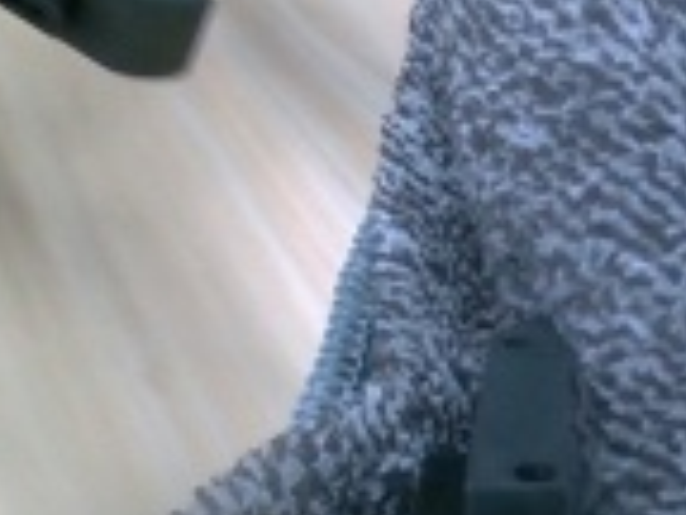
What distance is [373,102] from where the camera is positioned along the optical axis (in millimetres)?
269

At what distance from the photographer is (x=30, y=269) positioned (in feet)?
0.89

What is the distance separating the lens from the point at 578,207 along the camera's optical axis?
99mm

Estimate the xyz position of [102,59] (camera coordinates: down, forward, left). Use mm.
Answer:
(-33, 191, 39)

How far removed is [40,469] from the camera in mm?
236

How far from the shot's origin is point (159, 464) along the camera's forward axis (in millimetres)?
227

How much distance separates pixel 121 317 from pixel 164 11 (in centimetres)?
9.3

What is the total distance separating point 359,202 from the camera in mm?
252

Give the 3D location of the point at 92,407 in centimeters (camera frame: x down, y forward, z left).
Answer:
(3.3, 24.1, 5.3)

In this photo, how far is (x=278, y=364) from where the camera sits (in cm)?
23.3

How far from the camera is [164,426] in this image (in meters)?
0.23

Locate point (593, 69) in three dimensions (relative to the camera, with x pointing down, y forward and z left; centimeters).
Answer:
(-1.9, 10.5, -2.6)

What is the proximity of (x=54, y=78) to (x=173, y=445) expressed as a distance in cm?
12.6

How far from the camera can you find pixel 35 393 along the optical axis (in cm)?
24.8
